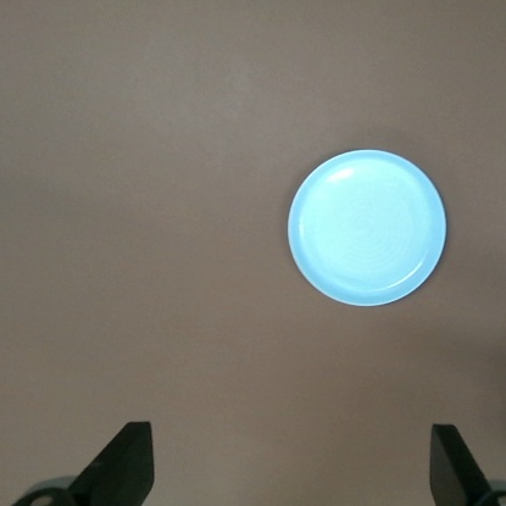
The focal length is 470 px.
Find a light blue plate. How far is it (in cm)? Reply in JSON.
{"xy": [367, 227], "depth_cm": 57.4}
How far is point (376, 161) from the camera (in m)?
0.555
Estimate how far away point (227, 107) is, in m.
0.577
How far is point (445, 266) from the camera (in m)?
0.575
